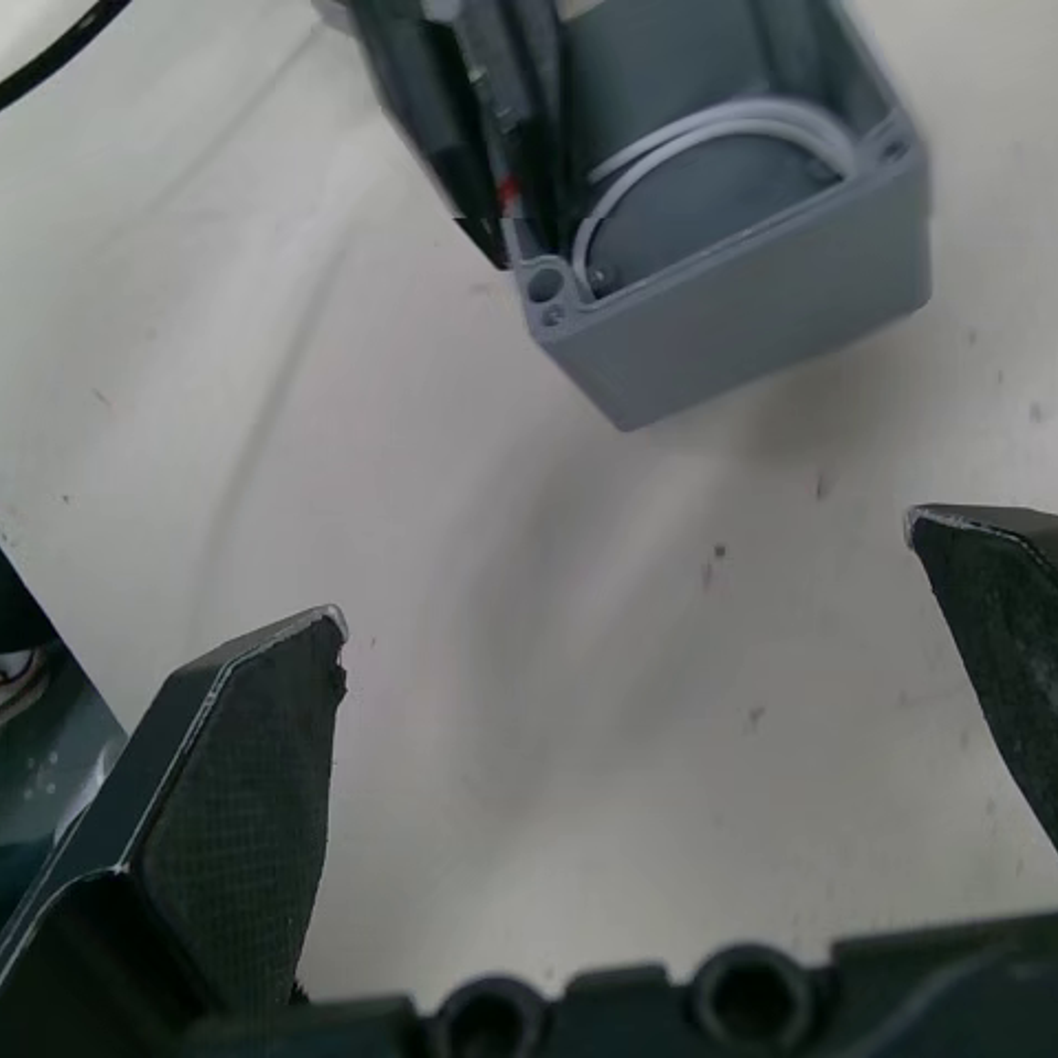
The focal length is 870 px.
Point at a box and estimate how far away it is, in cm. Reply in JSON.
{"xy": [735, 263], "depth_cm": 13.5}
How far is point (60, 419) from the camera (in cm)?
26.2
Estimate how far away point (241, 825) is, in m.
0.074
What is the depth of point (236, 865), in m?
0.072
